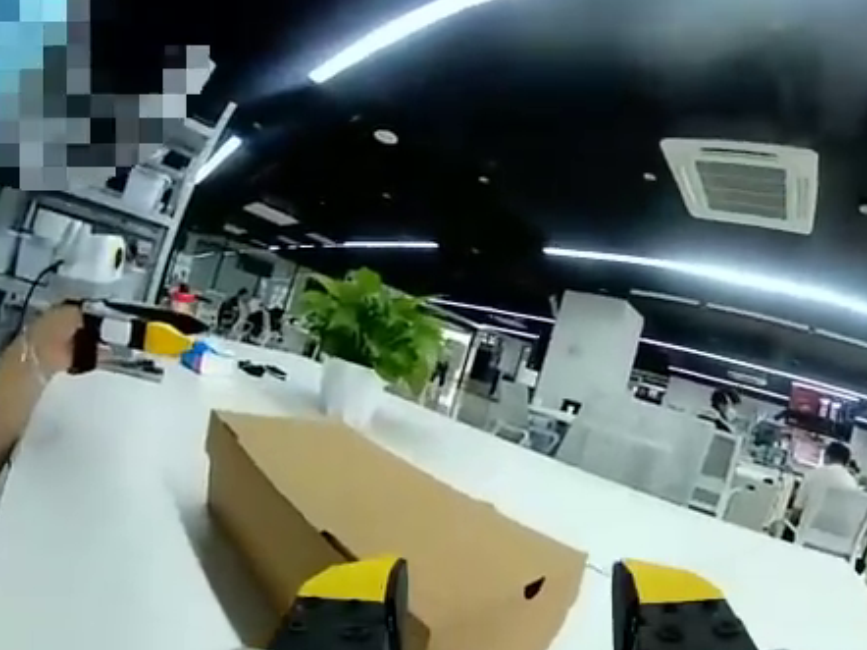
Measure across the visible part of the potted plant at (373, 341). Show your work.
Physical size ~ 26.2 cm
Opposite edges: (325, 353), (440, 327)
Size in the image = sqrt((440 - 325)**2 + (353 - 327)**2) = 118 px
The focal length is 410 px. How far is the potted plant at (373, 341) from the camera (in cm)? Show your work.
Distance = focal length * physical size / size in the image = 410 * 26.2 / 118 = 91.0 cm
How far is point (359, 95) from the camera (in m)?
2.50
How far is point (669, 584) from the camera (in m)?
0.09
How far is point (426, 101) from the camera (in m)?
2.47
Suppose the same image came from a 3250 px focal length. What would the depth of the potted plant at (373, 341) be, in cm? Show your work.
Distance = focal length * physical size / size in the image = 3250 * 26.2 / 118 = 721.6 cm
